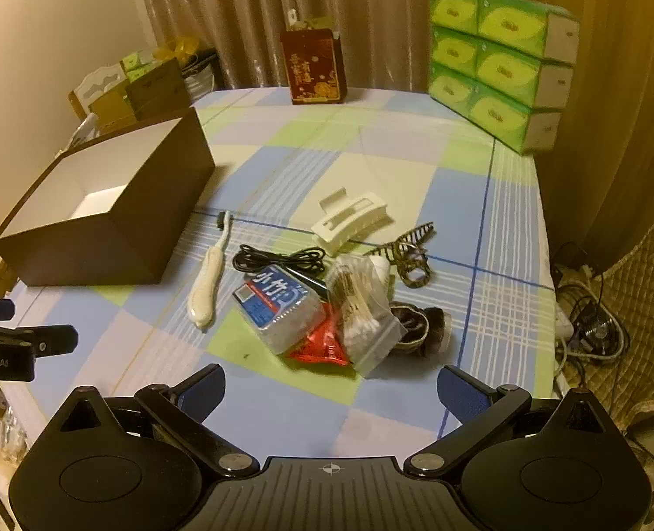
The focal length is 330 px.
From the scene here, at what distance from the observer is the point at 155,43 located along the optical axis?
4.903 ft

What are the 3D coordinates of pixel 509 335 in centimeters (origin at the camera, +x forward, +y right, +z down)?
(26.1, 16.8, 6.2)

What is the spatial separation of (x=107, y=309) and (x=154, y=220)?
13.0cm

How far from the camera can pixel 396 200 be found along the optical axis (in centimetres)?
39.4

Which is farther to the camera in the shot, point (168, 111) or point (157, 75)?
point (168, 111)

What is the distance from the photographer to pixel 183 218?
412 millimetres

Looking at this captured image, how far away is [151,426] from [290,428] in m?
0.184

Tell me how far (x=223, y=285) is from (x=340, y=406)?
0.598 ft

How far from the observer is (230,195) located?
1.462ft

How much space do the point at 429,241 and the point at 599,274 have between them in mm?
669

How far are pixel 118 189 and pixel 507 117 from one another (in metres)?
0.700

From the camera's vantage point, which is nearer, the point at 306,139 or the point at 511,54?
the point at 511,54

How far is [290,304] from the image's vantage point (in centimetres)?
25.0

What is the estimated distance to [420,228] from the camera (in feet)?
1.100

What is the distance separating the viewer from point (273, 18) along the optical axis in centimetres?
121.1

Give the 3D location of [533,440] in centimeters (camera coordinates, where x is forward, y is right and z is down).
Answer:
(5.4, 4.6, 3.8)

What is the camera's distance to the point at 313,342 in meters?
0.257

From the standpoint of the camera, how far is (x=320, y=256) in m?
0.328

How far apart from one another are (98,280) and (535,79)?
2.164 ft

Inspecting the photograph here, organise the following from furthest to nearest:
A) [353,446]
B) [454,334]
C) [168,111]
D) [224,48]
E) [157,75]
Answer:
1. [224,48]
2. [168,111]
3. [157,75]
4. [454,334]
5. [353,446]

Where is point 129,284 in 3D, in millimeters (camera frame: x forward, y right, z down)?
(360, -251, 21)

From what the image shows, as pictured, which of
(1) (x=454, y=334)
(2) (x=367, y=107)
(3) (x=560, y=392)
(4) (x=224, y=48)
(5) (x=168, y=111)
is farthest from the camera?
(4) (x=224, y=48)

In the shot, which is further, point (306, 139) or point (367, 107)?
point (367, 107)
